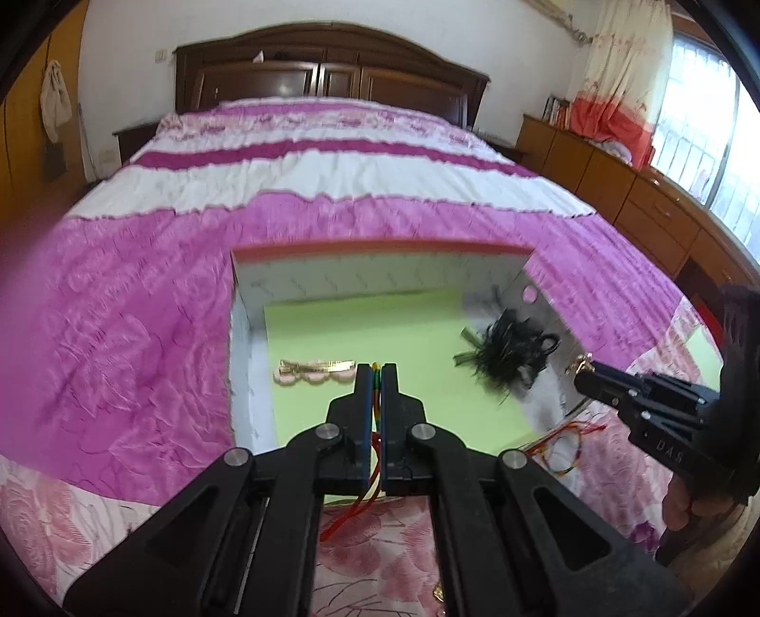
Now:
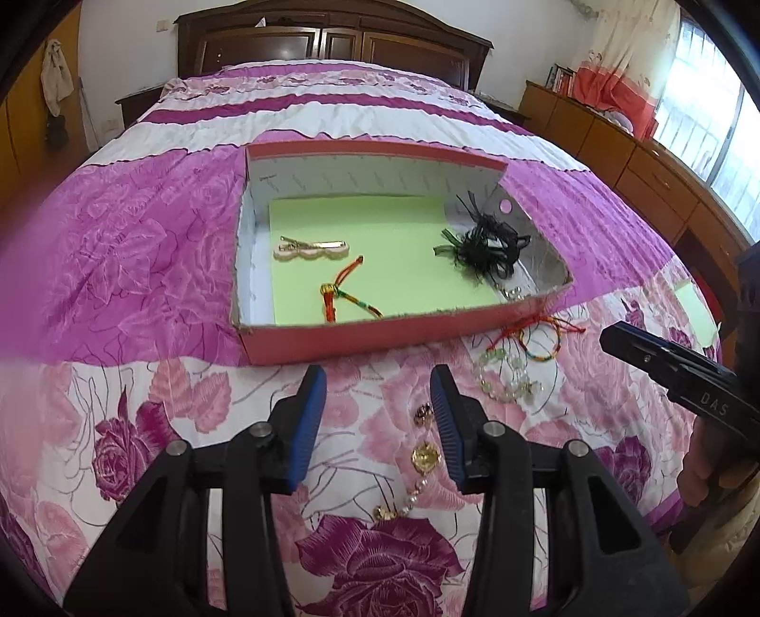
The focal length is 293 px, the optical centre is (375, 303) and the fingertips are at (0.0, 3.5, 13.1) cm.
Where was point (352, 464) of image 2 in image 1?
[376, 606]
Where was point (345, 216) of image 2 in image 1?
[353, 321]
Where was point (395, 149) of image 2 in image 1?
[411, 245]
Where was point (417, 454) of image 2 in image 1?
[439, 589]
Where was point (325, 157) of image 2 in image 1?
[328, 259]
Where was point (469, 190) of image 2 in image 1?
[492, 282]
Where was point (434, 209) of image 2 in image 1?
[451, 302]
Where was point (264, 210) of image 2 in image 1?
[259, 314]
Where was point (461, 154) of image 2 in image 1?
[485, 245]
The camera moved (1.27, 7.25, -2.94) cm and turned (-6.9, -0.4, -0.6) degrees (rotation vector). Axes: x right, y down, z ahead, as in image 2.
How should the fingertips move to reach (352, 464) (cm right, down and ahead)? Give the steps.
Same point in image 1: (376, 606)
Lens distortion: too large to triangulate
Depth ~ 15.3 cm
Right of the camera ~ -1.4 cm
Down from the camera ~ 9.5 cm
Offset = (right, down, depth) - fingertips = (-1.4, 9.5, 15.3) - (0.0, 3.5, 13.1) = (-1.4, 6.0, 2.2) cm
Would the fingertips close on that exact spot? no
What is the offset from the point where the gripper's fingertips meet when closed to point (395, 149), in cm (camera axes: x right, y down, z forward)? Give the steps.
Same point in image 1: (411, 245)
Lens distortion: too large to triangulate
Depth ~ 24.6 cm
Right of the camera ~ 1.9 cm
Down from the camera ~ -14.4 cm
Offset = (right, down, depth) - fingertips = (1.9, -14.4, 24.6) - (0.0, 3.5, 13.1) = (1.9, -17.9, 11.5) cm
Would the fingertips close on that exact spot? no
